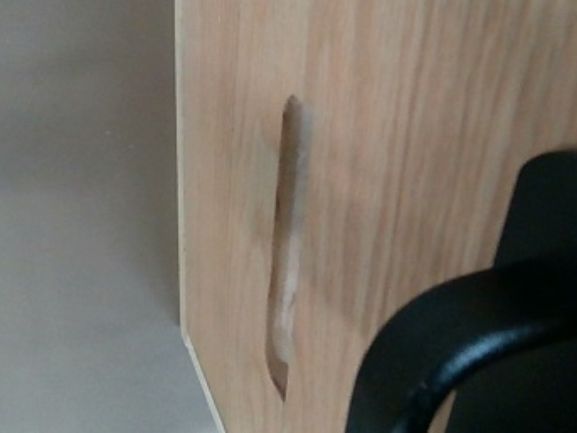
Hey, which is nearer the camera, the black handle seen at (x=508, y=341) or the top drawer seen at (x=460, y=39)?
the black handle

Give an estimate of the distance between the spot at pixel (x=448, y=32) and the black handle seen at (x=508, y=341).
6.3 centimetres

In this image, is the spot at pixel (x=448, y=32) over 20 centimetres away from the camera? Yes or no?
no

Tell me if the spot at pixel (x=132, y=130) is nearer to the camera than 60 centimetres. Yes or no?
yes

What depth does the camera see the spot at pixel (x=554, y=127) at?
11.3 centimetres

